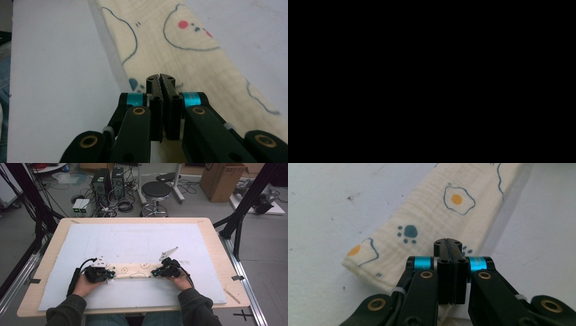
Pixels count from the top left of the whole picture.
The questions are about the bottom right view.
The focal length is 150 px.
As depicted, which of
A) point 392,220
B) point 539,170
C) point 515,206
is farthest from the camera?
point 539,170

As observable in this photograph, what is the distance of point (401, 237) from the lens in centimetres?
10.5

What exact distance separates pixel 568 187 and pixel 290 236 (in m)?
0.283

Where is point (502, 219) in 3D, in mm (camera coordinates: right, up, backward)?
(67, 24, -141)

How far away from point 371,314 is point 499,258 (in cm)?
10.6

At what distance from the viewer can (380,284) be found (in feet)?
0.289

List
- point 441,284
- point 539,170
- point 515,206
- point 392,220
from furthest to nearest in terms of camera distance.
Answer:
point 539,170 > point 515,206 > point 392,220 > point 441,284

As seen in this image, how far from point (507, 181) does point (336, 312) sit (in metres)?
0.194

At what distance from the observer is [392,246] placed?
0.325 ft

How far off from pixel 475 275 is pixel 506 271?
0.061 m

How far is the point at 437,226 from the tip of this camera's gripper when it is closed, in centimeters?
2.4

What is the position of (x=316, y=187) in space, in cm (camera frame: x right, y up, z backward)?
(-12.1, 5.9, -15.2)

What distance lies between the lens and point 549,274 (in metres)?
0.118

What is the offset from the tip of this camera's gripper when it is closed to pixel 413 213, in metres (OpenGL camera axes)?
(-0.025, 0.033, -0.008)

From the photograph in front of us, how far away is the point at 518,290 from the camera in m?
0.111

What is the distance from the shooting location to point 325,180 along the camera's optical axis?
15.8 centimetres

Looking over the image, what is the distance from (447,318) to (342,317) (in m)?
0.071

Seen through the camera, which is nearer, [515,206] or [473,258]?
[473,258]

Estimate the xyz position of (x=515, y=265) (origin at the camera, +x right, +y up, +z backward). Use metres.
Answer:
(0.068, -0.017, -0.121)

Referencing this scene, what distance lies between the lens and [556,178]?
17.0cm

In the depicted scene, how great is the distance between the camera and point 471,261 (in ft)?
0.269

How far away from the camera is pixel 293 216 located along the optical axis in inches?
5.33

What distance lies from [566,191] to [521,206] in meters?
0.062

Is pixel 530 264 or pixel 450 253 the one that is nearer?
pixel 450 253

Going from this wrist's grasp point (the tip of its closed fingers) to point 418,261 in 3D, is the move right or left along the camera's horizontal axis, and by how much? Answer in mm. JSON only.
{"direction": "left", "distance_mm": 17}

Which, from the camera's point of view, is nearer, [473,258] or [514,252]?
[473,258]

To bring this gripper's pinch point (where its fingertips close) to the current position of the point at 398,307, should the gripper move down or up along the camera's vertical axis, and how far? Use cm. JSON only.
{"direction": "down", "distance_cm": 1.7}
